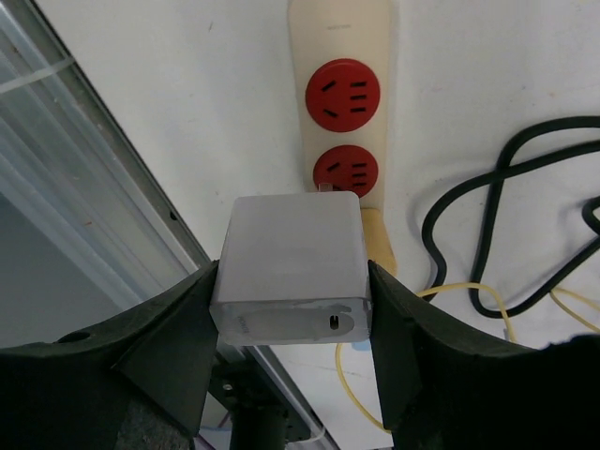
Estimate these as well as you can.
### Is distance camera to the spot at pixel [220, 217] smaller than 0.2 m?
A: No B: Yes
A

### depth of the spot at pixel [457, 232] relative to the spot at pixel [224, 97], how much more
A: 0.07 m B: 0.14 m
A

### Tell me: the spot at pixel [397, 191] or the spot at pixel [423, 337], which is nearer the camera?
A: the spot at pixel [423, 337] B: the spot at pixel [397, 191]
A

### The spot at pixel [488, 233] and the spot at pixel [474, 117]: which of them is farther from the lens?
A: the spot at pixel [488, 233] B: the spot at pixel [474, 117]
A

